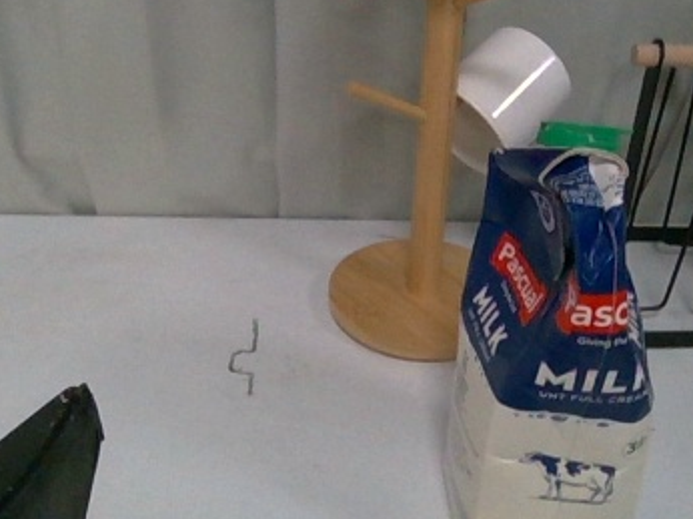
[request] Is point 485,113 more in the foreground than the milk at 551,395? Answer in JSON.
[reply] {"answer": false}
